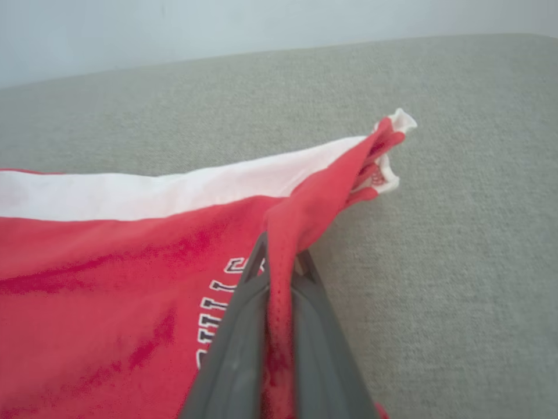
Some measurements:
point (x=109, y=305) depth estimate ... 153 mm.
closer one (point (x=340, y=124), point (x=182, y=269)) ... Point (x=182, y=269).
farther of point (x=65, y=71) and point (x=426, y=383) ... Point (x=65, y=71).
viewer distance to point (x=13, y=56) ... 481 mm.
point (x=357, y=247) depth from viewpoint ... 153 mm.
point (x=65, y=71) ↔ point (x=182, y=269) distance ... 527 mm.
